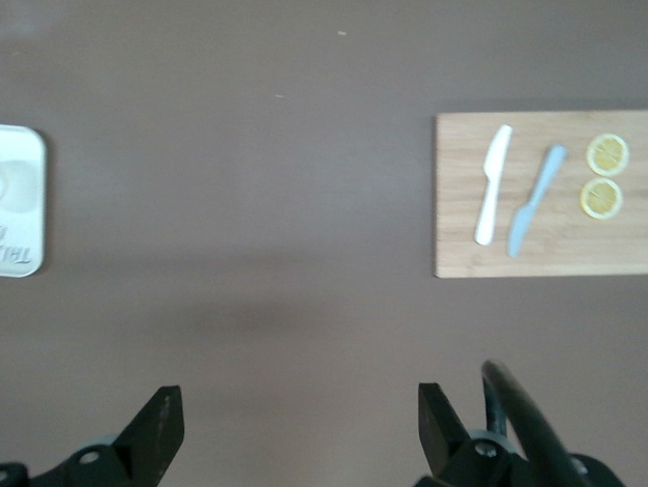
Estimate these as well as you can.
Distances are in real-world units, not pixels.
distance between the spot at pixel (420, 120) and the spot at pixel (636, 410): 56 cm
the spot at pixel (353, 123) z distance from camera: 58 cm
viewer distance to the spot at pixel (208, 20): 57 cm
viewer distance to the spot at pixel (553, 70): 57 cm
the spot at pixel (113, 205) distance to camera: 59 cm
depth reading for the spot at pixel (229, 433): 62 cm
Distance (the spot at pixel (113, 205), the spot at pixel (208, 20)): 30 cm
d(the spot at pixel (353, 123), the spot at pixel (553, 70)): 30 cm
